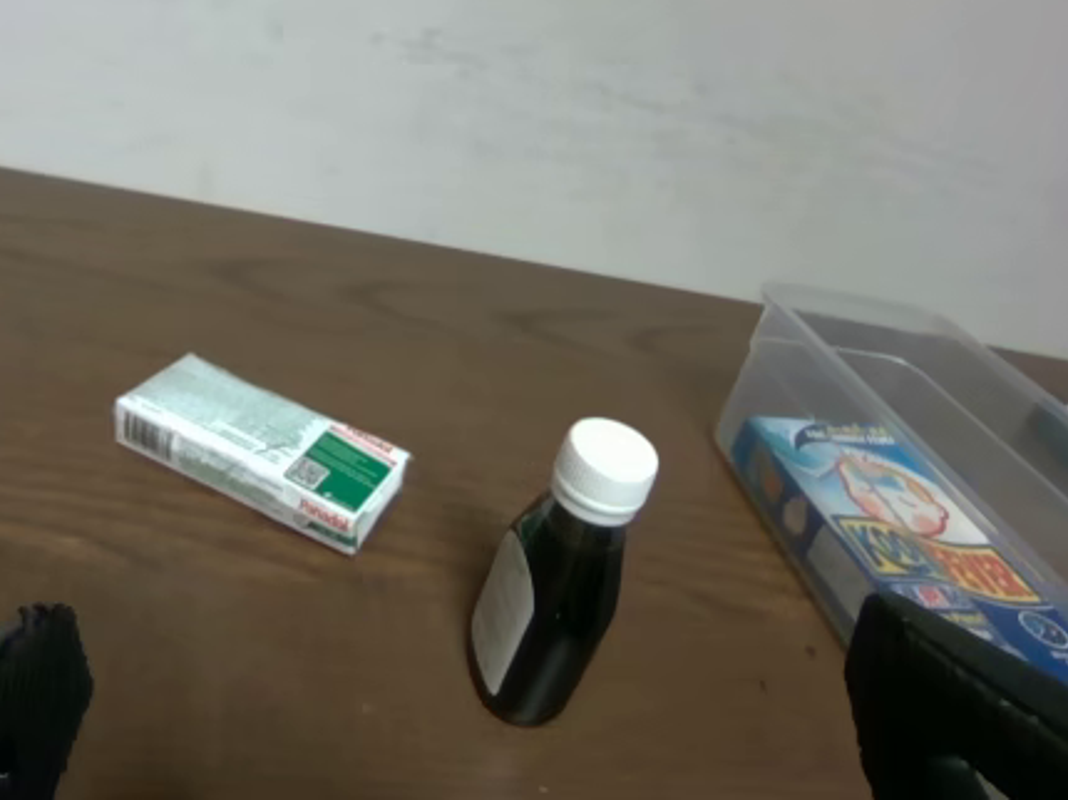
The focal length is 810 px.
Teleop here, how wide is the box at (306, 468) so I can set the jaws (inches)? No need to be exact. 2 inches.
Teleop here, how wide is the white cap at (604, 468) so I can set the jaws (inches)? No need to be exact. 1 inch.
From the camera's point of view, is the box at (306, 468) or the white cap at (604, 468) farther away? The box.
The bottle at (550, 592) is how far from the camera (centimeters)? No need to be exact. 26 centimeters.
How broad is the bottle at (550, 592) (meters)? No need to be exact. 0.04 meters.
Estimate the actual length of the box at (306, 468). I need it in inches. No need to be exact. 5 inches.
